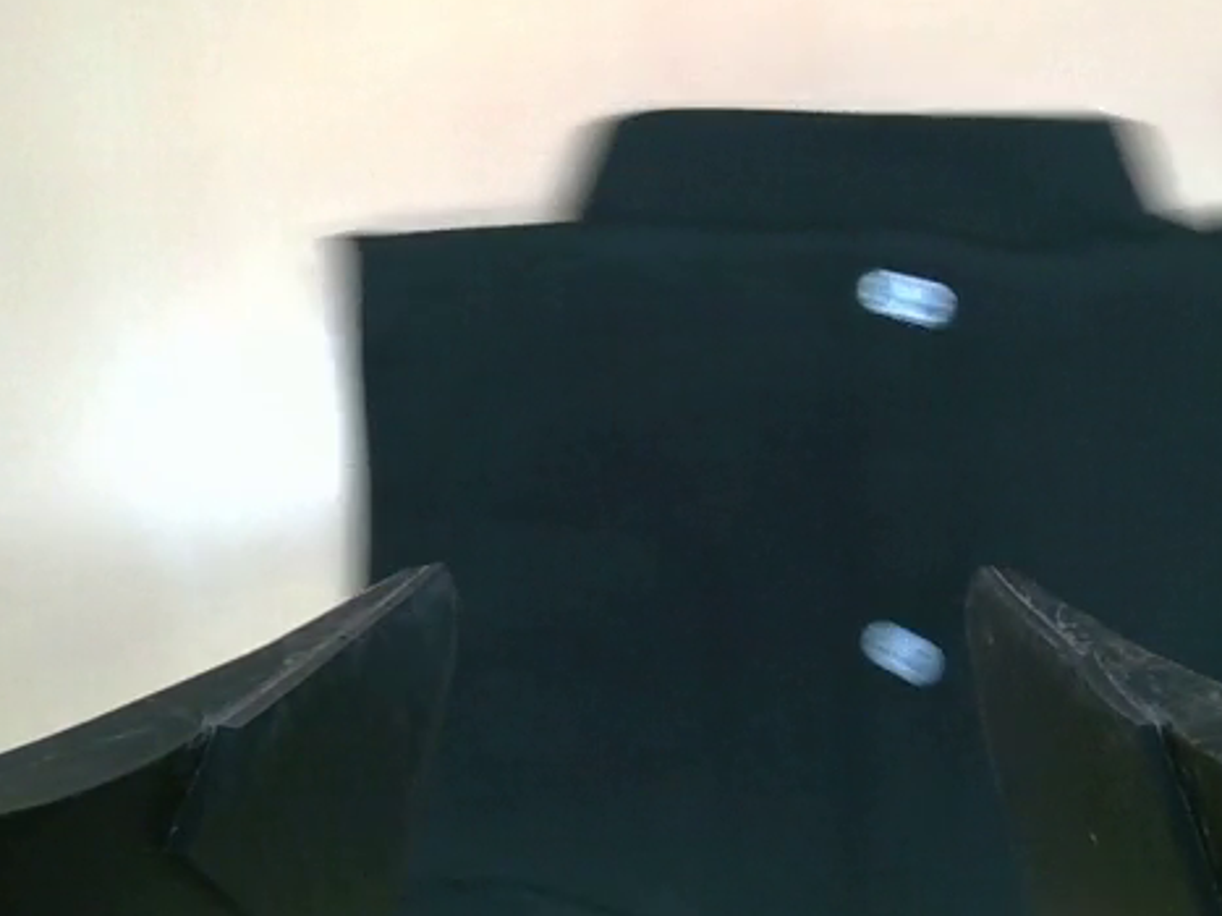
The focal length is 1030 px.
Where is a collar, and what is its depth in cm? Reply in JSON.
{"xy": [862, 158], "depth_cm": 29.9}
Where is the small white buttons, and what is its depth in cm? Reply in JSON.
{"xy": [901, 302], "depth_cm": 29.2}
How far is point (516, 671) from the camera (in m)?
0.281
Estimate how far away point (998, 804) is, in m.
0.300
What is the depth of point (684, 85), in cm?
29.5
